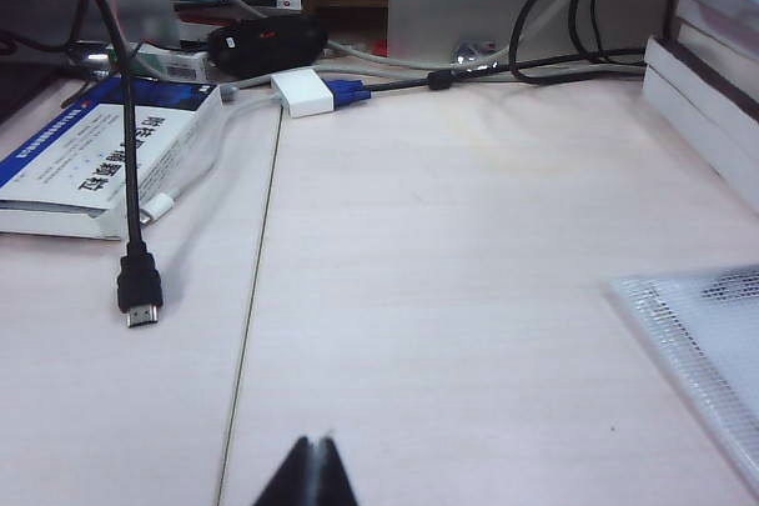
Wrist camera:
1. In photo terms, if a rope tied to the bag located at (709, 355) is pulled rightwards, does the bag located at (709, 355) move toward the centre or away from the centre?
away from the centre
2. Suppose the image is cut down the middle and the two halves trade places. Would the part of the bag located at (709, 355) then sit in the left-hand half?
yes
